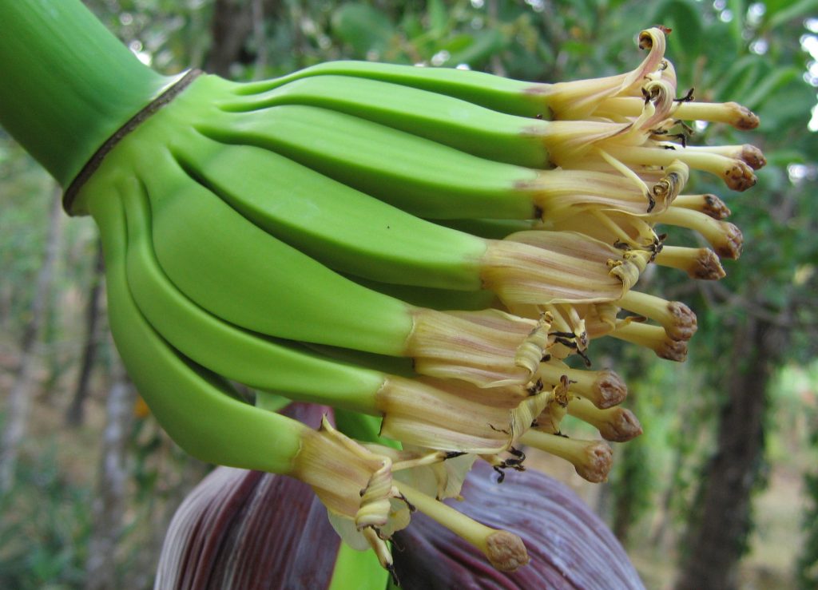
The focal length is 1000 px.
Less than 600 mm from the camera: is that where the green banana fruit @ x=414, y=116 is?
yes
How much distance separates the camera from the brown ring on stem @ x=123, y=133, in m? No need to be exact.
The brown ring on stem @ x=123, y=133 has a depth from the camera of 0.29 m.
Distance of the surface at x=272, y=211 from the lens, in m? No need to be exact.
The camera is separated from the surface at x=272, y=211 by 0.25 m.
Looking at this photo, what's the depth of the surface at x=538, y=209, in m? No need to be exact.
The surface at x=538, y=209 lies at roughly 0.25 m from the camera.
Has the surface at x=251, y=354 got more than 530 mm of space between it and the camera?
no
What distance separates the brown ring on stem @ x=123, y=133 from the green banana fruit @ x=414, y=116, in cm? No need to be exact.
Straight-line distance, the brown ring on stem @ x=123, y=133 to the green banana fruit @ x=414, y=116: 9 cm.
